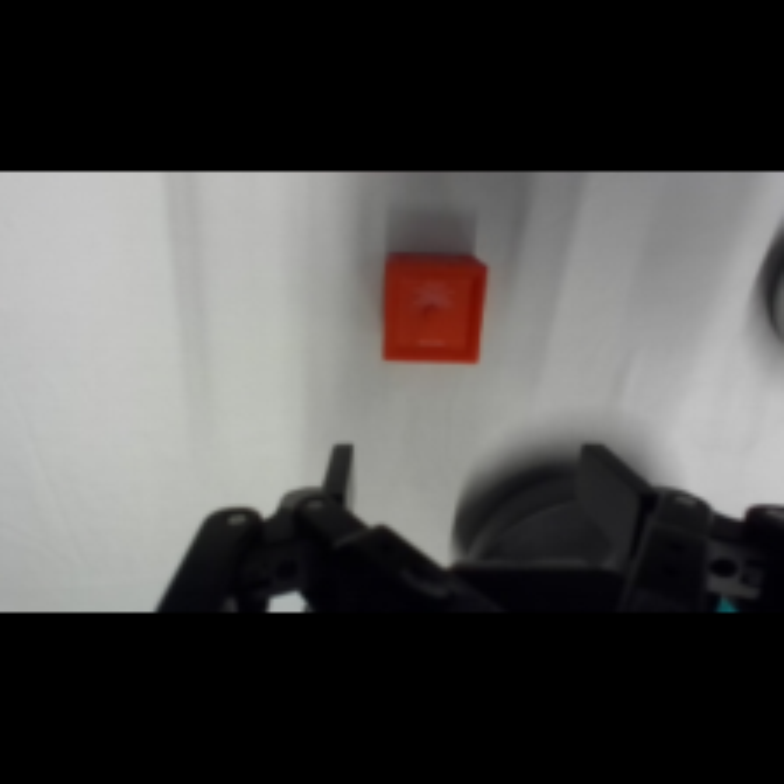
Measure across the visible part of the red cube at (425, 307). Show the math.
Actual span: about 5.2 cm
Opposite edges: (388, 306), (482, 310)
Span in pixels = sqrt((482 - 388)^2 + (310 - 306)^2) = 94 px
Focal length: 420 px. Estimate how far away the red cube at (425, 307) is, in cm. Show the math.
Distance from the camera = focal length * actual span / span in pixels = 420 * 5.2 / 94 = 23.2 cm
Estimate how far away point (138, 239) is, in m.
0.274
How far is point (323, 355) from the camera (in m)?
0.298
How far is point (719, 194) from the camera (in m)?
0.251
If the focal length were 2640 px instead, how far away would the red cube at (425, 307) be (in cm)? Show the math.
Distance from the camera = focal length * actual span / span in pixels = 2640 * 5.2 / 94 = 146.0 cm
